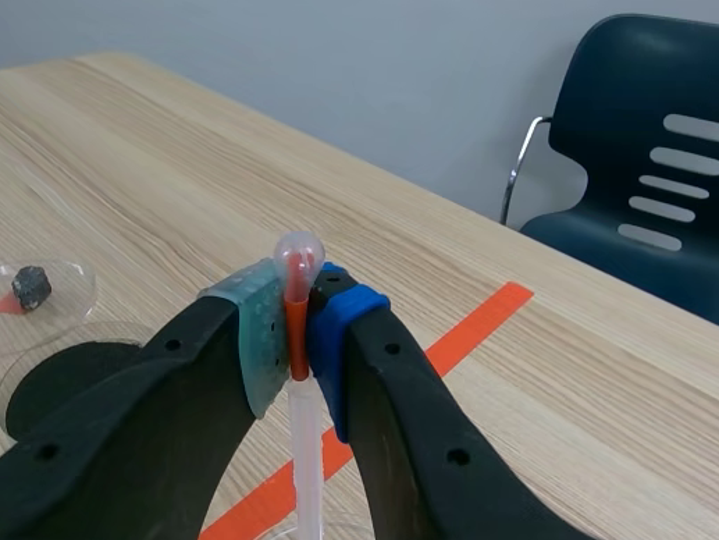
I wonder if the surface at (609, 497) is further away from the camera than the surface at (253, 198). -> No
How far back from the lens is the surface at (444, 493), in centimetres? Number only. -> 6.0
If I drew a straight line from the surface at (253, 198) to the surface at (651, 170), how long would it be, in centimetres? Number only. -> 69.5
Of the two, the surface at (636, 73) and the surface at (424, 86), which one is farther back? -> surface at (424, 86)
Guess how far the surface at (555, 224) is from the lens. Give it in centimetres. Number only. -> 99.7
